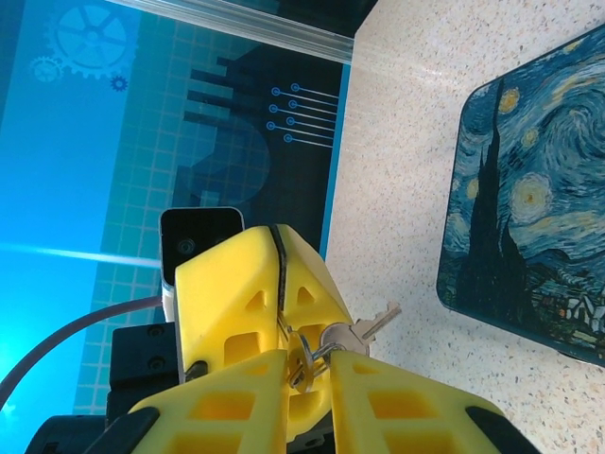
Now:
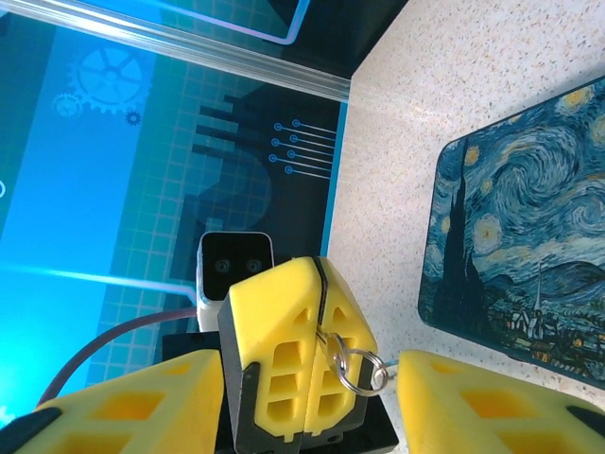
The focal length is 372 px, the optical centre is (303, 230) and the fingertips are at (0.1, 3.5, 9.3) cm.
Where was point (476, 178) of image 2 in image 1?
[515, 128]
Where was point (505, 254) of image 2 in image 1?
[557, 223]
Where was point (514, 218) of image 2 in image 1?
[571, 175]
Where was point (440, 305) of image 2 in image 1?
[465, 285]
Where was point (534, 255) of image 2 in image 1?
[602, 224]
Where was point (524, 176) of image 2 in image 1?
[587, 119]
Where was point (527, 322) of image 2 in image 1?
[590, 310]
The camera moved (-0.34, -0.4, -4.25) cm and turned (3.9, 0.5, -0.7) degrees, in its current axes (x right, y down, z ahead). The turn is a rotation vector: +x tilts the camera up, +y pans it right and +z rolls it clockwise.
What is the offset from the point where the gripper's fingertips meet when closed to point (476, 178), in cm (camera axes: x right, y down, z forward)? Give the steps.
In image 1: (515, 128)
Lens distortion: small
Without the rotation = (515, 128) rotated by (-3.9, -0.5, 0.7) degrees = (508, 158)
Parallax in x = 508 - 476 = 32 px
Pixels from centre = 508 - 303 = 205 px
Depth = (focal length * move right - pixels from centre * move ahead) / parallax = (372 * (-0.34) - 205 * (-4.25)) / 32 = (-126.48 - (-871.25)) / 32 = 744.77 / 32 = 23.3 cm
Right of the camera = (x - centre x) * depth / focal length = (476 - 303) * 23.3 / 372 = 10.8 cm
Down from the camera = (y - centre y) * depth / focal length = (178 - 230) * 23.3 / 372 = -3.3 cm
From the fingertips = (right, down, depth) - fingertips = (10.8, -3.3, 23.3) - (0.1, 3.5, 9.3) = (10.7, -6.8, 14.0) cm
Between the fingers? no
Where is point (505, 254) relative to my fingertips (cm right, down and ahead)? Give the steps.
In image 1: (557, 223)
Lens distortion: small
Without the rotation = (557, 223) rotated by (-3.9, -0.5, 0.7) degrees = (553, 251)
Parallax in x = 553 - 505 = 48 px
Pixels from centre = 553 - 303 = 250 px
Depth = (focal length * move right - pixels from centre * move ahead) / parallax = (372 * (-0.34) - 250 * (-4.25)) / 48 = (-126.48 - (-1062.5)) / 48 = 936.02 / 48 = 19.5 cm
Right of the camera = (x - centre x) * depth / focal length = (505 - 303) * 19.5 / 372 = 10.6 cm
Down from the camera = (y - centre y) * depth / focal length = (254 - 230) * 19.5 / 372 = 1.3 cm
From the fingertips = (right, down, depth) - fingertips = (10.6, 1.3, 19.5) - (0.1, 3.5, 9.3) = (10.5, -2.2, 10.2) cm
Between the fingers? no
